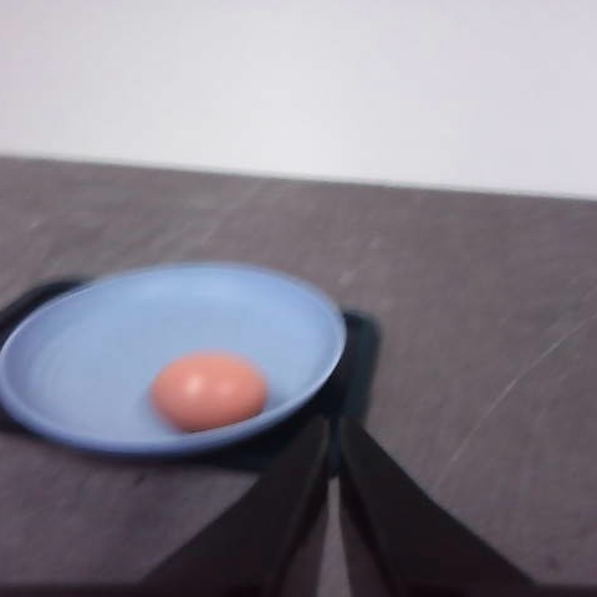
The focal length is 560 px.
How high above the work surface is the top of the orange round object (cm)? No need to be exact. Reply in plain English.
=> The top of the orange round object is 5 centimeters above the work surface.
